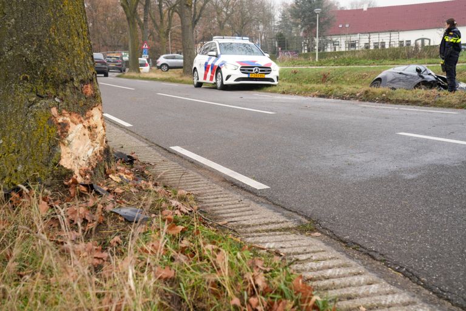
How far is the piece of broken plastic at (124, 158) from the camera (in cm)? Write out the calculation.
Edge pixels: (113, 153), (134, 161)
Physical size ≈ 24.2 cm
Apparent size = √((134 − 113)² + (161 − 153)²) = 22 px
Focal length ≈ 510 px
Distance = focal length × physical size / apparent size = 510 × 24.2 / 22 = 561.0 cm
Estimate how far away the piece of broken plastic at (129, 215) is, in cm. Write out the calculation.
Edge pixels: (111, 211), (145, 214)
Physical size ≈ 21.9 cm
Apparent size = √((145 − 111)² + (214 − 211)²) = 34 px
Distance = focal length × physical size / apparent size = 510 × 21.9 / 34 = 328.5 cm
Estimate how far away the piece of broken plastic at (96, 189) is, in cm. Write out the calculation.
Edge pixels: (82, 183), (107, 195)
Physical size ≈ 19.8 cm
Apparent size = √((107 − 82)² + (195 − 183)²) = 28 px
Distance = focal length × physical size / apparent size = 510 × 19.8 / 28 = 360.6 cm
